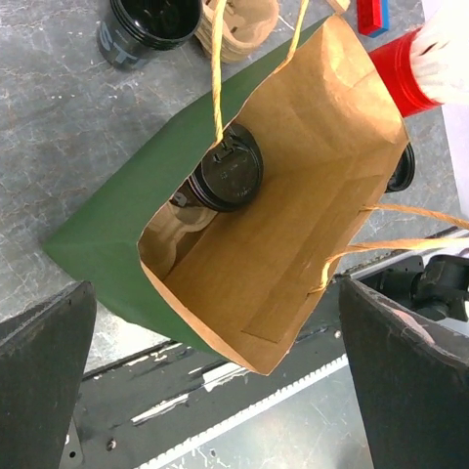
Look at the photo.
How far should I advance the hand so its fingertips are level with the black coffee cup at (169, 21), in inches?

approx. 14.3 in

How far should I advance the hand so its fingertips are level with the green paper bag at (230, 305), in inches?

approx. 3.3 in

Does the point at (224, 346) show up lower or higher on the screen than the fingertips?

lower

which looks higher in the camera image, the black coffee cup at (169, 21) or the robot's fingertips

the black coffee cup at (169, 21)

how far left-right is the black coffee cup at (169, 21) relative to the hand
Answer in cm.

left by 4.8 cm

